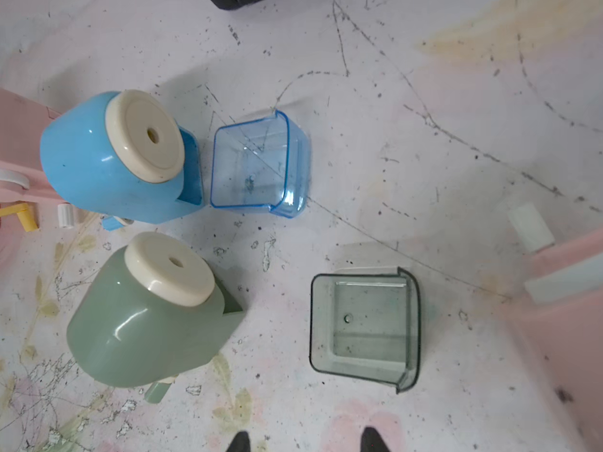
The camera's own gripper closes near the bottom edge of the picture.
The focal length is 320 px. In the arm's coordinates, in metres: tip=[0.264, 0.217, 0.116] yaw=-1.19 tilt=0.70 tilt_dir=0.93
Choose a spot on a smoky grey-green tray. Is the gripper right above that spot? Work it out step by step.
Smoky grey-green tray: pixel (364, 327)
Where the gripper would land: (374, 379)
Error right in the picture ≈ -0.006 m
Error up in the picture ≈ 0.028 m
Picture right, in the arm's axes = (cos(yaw), sin(yaw)) = (cos(-1.19), sin(-1.19)) = (0.372, -0.928)
Picture up, in the arm's axes = (-sin(yaw), cos(yaw)) = (0.928, 0.372)
Move = error right * picture right + error up * picture up = -0.006 * (0.372, -0.928) + 0.028 * (0.928, 0.372) = (0.024, 0.016) m
New position = tip + move = (0.264, 0.217) + (0.024, 0.016) = (0.288, 0.233) m
Distance to move = sqrt(0.024^2 + 0.016^2) = 0.029 m
Lined up (within 0.02 m)? 0.029 >= 0.02, so no
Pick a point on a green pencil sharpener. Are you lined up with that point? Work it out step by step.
Green pencil sharpener: pixel (145, 316)
Where the gripper would land: (374, 379)
Error right in the picture ≈ -0.095 m
Error up in the picture ≈ 0.035 m
Picture right, in the arm's axes = (cos(yaw), sin(yaw)) = (cos(-1.19), sin(-1.19)) = (0.372, -0.928)
Picture up, in the arm's axes = (-sin(yaw), cos(yaw)) = (0.928, 0.372)
Move = error right * picture right + error up * picture up = -0.095 * (0.372, -0.928) + 0.035 * (0.928, 0.372) = (-0.003, 0.101) m
New position = tip + move = (0.264, 0.217) + (-0.003, 0.101) = (0.261, 0.318) m
Distance to move = sqrt((-0.003)^2 + 0.101^2) = 0.101 m
Lined up (within 0.02 m)? 0.101 >= 0.02, so no
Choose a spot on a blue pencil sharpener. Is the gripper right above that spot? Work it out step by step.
Blue pencil sharpener: pixel (114, 162)
Where the gripper would land: (374, 379)
Error right in the picture ≈ -0.122 m
Error up in the picture ≈ 0.111 m
Picture right, in the arm's axes = (cos(yaw), sin(yaw)) = (cos(-1.19), sin(-1.19)) = (0.372, -0.928)
Picture up, in the arm's axes = (-sin(yaw), cos(yaw)) = (0.928, 0.372)
Move = error right * picture right + error up * picture up = -0.122 * (0.372, -0.928) + 0.111 * (0.928, 0.372) = (0.058, 0.155) m
New position = tip + move = (0.264, 0.217) + (0.058, 0.155) = (0.322, 0.372) m
Distance to move = sqrt(0.058^2 + 0.155^2) = 0.165 m
Lined up (within 0.02 m)? 0.165 >= 0.02, so no
